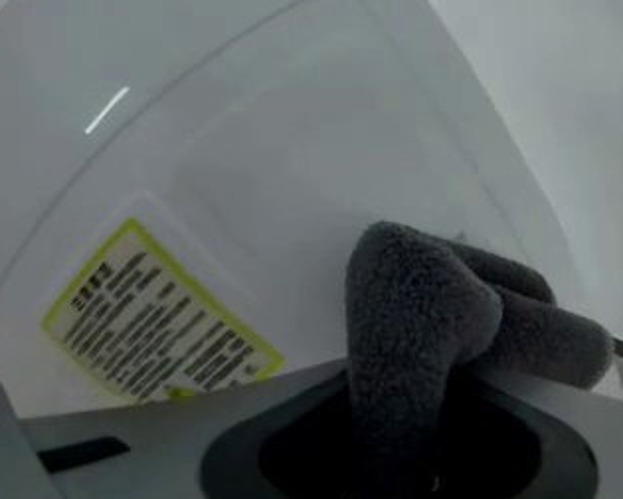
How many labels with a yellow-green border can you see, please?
Just one
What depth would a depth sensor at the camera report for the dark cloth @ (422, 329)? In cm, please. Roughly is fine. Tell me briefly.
Measured from the camera, the dark cloth @ (422, 329) is 7 centimetres away.
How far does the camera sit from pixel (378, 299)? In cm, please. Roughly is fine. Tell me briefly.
The z-distance from the camera to pixel (378, 299) is 8 centimetres.
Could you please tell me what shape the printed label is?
The label is rectangular.
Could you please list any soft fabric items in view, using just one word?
Cloth
